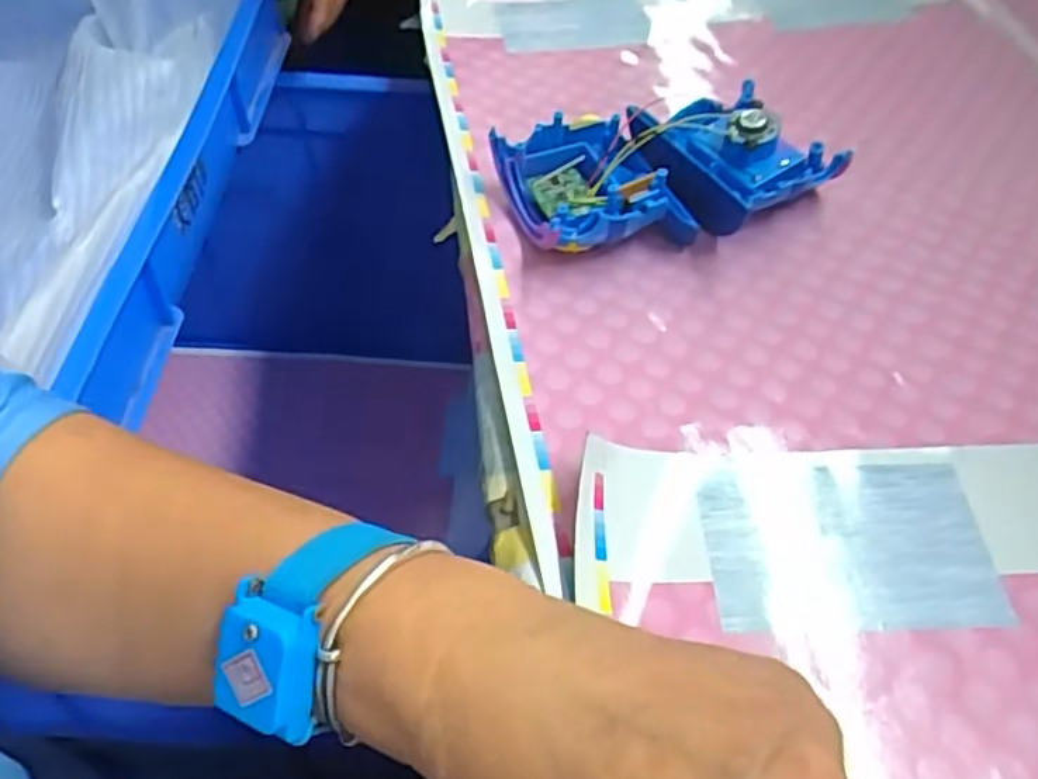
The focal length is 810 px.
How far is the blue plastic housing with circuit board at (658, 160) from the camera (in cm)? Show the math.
Endpoints: (511, 210), (852, 150)
Actual size ~ 18.3 cm
Size in pixels = sqrt((852 - 511)**2 + (210 - 150)**2) = 346 px
Distance = focal length * actual size / size in pixels = 810 * 18.3 / 346 = 42.8 cm
